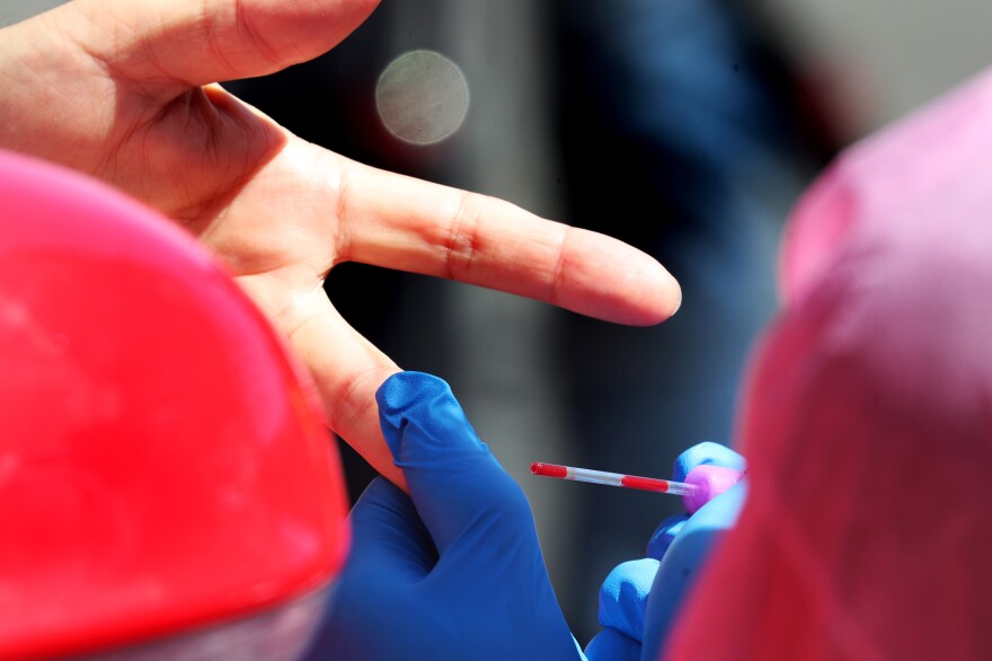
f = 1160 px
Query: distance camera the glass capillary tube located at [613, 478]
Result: 278 mm
